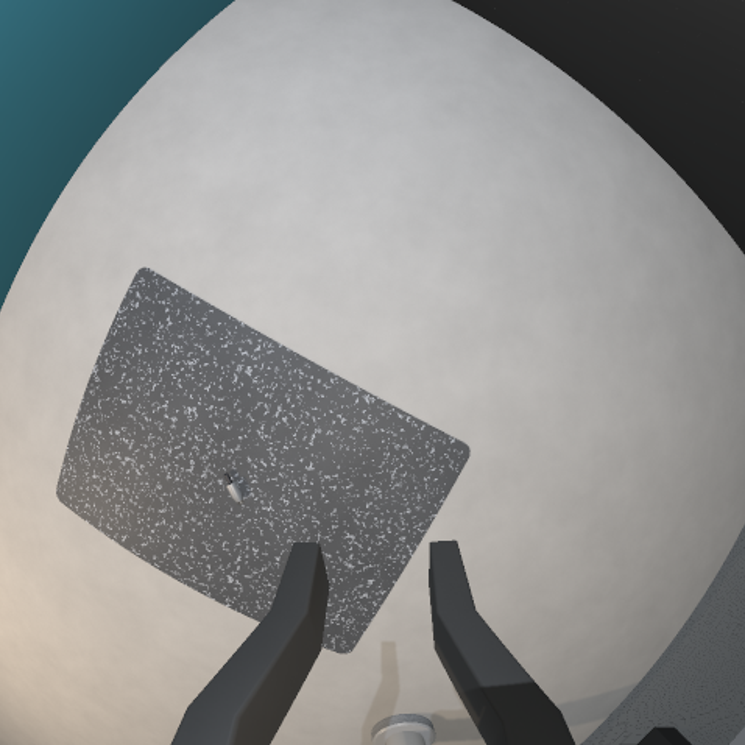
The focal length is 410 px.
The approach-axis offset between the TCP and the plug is 21.6 centimetres.
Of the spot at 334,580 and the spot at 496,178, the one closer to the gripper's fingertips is the spot at 334,580.
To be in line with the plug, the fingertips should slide 16.2 centimetres to the left.
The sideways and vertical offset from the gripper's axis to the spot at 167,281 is 23.1 centimetres to the left and 5.0 centimetres up.
